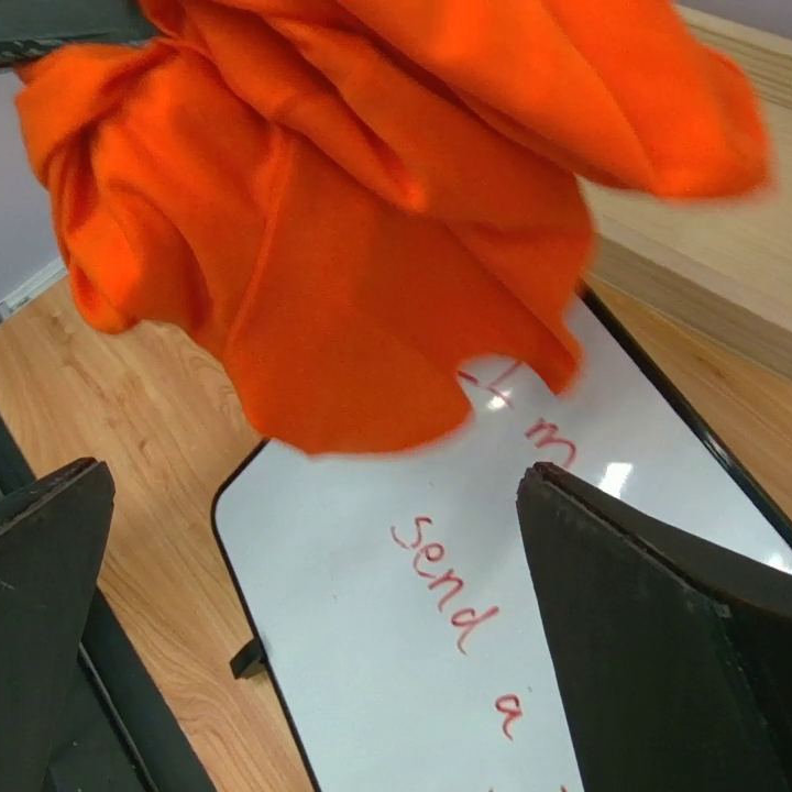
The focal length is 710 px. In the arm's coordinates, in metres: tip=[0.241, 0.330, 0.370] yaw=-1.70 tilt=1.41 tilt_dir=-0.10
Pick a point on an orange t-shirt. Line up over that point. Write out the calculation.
Orange t-shirt: at (308, 163)
Where the gripper would land: (424, 671)
Offset right in the picture: about 0.002 m
Offset up in the picture: about 0.084 m
Picture right, in the arm's axes = (cos(yaw), sin(yaw)) = (cos(-1.70), sin(-1.70)) = (-0.129, -0.992)
Picture up, in the arm's axes = (-sin(yaw), cos(yaw)) = (0.992, -0.129)
Move = offset right * picture right + offset up * picture up = 0.002 * (-0.129, -0.992) + 0.084 * (0.992, -0.129) = (0.083, -0.013) m
Target = tip + move = (0.241, 0.330) + (0.083, -0.013) = (0.324, 0.317) m
Distance to move = sqrt(0.083^2 + (-0.013)^2) = 0.084 m
Lined up to begin with (within 0.02 m)? 0.084 >= 0.02, so no
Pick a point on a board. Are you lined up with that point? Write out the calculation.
Board: at (367, 540)
Where the gripper would land: (424, 671)
Offset right in the picture: about -0.025 m
Offset up in the picture: about 0.071 m
Picture right, in the arm's axes = (cos(yaw), sin(yaw)) = (cos(-1.70), sin(-1.70)) = (-0.129, -0.992)
Picture up, in the arm's axes = (-sin(yaw), cos(yaw)) = (0.992, -0.129)
Move = offset right * picture right + offset up * picture up = -0.025 * (-0.129, -0.992) + 0.071 * (0.992, -0.129) = (0.074, 0.016) m
Target = tip + move = (0.241, 0.330) + (0.074, 0.016) = (0.315, 0.346) m
Distance to move = sqrt(0.074^2 + 0.016^2) = 0.076 m
Lined up (within 0.02 m)? 0.076 >= 0.02, so no
